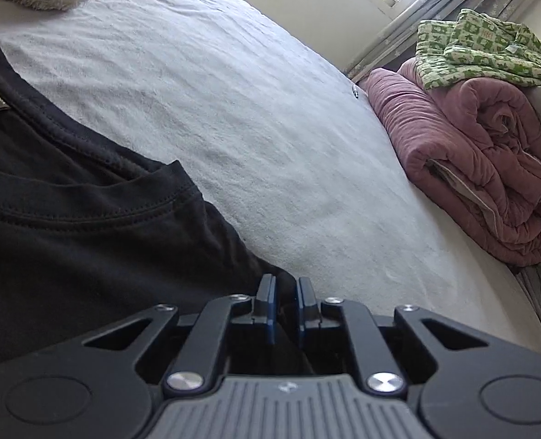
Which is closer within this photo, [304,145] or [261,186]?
[261,186]

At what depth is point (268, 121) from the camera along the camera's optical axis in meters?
0.305

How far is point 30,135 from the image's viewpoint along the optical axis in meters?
0.116

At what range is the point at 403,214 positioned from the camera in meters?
0.369

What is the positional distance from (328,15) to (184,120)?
202.1cm

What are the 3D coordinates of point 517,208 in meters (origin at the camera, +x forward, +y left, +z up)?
(0.601, -0.537, 0.016)

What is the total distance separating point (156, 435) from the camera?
43 millimetres

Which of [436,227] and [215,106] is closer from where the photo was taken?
[215,106]

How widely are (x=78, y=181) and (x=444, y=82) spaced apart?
0.670m

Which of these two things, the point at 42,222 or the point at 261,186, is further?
the point at 261,186

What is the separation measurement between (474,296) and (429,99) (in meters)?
0.500

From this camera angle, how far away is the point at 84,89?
0.532 feet

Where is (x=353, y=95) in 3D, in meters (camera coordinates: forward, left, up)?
(0.856, -0.223, 0.332)

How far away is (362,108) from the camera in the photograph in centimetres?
78.1

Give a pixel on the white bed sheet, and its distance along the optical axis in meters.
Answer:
(236, 117), 0.270 meters

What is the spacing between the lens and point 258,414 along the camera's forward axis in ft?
0.162

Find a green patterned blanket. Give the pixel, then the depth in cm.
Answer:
(502, 57), 54.2 cm

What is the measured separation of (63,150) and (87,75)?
0.252 feet

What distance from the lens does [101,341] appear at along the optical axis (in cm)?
7.0

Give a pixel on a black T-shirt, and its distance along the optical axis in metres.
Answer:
(30, 218), 0.098 metres

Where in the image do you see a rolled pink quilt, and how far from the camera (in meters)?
(488, 171), 0.559 meters
